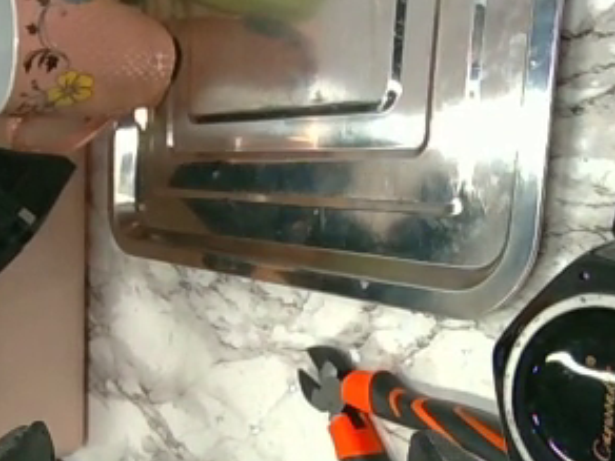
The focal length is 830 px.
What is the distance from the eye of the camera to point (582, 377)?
180 mm

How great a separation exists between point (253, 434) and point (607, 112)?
10.20 inches

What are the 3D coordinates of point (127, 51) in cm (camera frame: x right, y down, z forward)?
(-10.6, -10.3, 49.3)

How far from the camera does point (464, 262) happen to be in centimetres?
34.4

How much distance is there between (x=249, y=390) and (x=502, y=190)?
20.0 cm

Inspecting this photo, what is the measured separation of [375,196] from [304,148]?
0.193 ft

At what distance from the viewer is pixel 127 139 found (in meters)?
0.570

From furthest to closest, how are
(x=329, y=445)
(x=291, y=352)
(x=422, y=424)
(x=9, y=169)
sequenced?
(x=9, y=169), (x=291, y=352), (x=329, y=445), (x=422, y=424)

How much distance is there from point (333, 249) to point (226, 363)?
11.7 cm

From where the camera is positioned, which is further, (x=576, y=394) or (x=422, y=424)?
(x=422, y=424)

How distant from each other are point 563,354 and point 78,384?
0.503m

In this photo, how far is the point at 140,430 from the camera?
1.844 feet

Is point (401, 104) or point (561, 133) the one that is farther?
point (401, 104)

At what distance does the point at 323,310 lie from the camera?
41.5cm

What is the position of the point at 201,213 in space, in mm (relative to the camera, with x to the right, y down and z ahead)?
(-64, -9, 500)

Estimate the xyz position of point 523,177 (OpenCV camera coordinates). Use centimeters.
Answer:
(8.0, -1.9, 31.7)

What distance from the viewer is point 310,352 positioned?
0.406m

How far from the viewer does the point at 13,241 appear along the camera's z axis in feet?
1.518

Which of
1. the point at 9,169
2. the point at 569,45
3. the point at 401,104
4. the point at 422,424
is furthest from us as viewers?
the point at 9,169

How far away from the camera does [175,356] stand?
0.524m

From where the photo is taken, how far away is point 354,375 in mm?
372

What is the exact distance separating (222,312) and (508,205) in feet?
0.691
